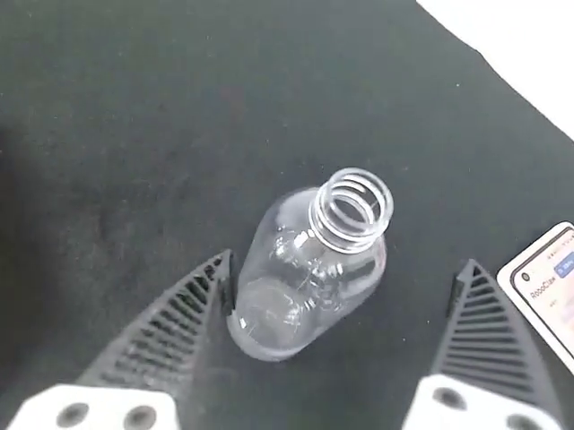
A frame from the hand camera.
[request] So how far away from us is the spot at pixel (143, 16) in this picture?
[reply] Approx. 26.8 centimeters
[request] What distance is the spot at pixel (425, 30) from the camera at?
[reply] Approx. 31.8 centimeters
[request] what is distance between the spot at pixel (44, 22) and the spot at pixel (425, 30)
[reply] Approx. 26.7 centimeters
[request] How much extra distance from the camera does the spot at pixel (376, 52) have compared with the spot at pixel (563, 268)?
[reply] Approx. 6.1 centimeters
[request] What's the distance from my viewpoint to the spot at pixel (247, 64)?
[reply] Approx. 26.6 centimeters
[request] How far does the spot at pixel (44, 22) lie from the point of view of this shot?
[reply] Approx. 25.0 centimeters
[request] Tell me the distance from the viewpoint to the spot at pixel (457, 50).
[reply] Approx. 31.4 centimeters
